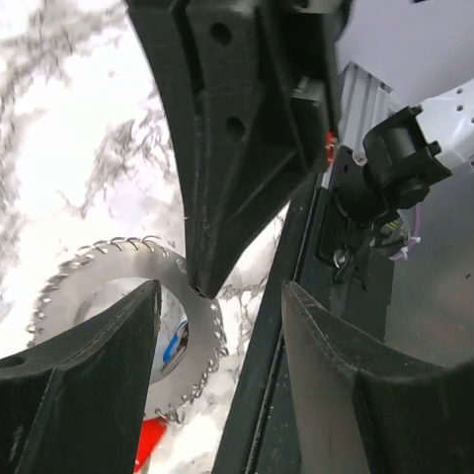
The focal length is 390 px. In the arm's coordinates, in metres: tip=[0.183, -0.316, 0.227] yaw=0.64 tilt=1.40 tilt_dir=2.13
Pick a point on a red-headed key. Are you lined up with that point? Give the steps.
Red-headed key: at (153, 429)
Spot straight below the gripper: (127, 378)
Offset right in the image ~ 0.024 m
Offset up in the image ~ -0.039 m
Image right, in the arm's axes = (cos(yaw), sin(yaw)) = (cos(0.64), sin(0.64)) = (0.802, 0.597)
Image up, in the arm's axes = (-sin(yaw), cos(yaw)) = (-0.597, 0.802)
Move = offset right * image right + offset up * image up = 0.024 * (0.802, 0.597) + (-0.039) * (-0.597, 0.802) = (0.043, -0.017) m
New position = tip + move = (0.183, -0.316) + (0.043, -0.017) = (0.226, -0.333) m
Length of the move = sqrt(0.043**2 + (-0.017)**2) = 0.046 m
Lined up (within 0.02 m)? 0.046 >= 0.02, so no
